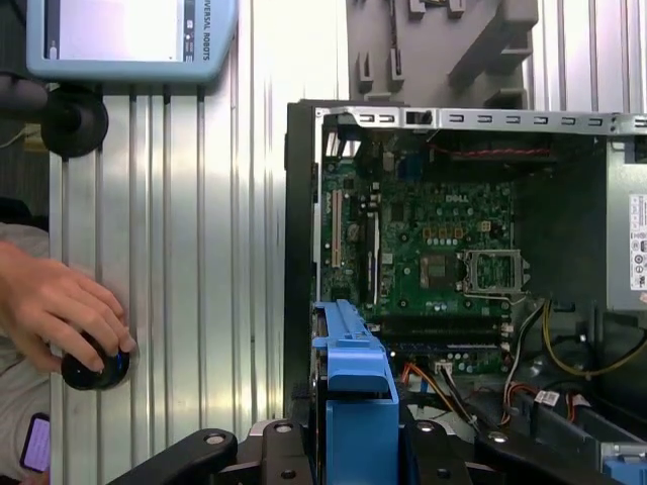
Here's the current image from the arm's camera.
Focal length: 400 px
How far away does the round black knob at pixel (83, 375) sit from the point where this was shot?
Roughly 41 cm
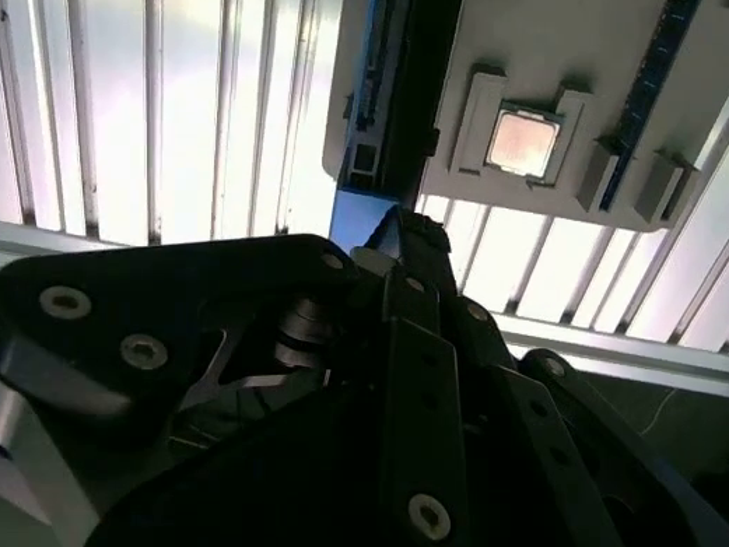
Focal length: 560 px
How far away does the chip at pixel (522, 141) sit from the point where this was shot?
Roughly 30 cm
